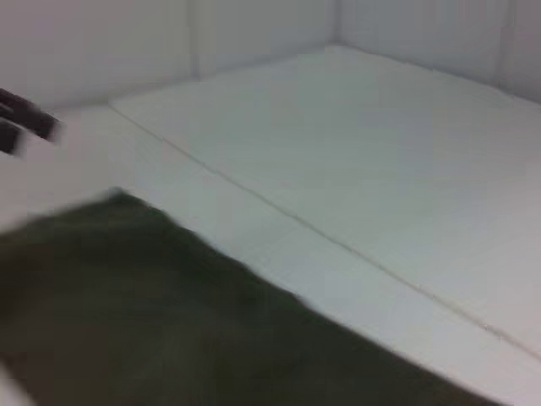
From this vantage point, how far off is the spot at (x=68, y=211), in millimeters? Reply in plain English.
527 mm.
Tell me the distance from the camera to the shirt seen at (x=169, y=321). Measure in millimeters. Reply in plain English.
The shirt seen at (x=169, y=321) sits about 417 mm away.
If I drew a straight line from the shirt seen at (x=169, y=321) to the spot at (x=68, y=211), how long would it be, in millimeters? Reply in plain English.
I'd say 188 mm.
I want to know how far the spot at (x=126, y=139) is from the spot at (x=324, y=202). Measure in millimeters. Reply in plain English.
Looks like 308 mm.
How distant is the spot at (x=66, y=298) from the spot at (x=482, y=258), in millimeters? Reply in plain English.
It's about 387 mm.
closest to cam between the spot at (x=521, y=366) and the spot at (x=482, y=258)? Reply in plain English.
The spot at (x=521, y=366), it seems.
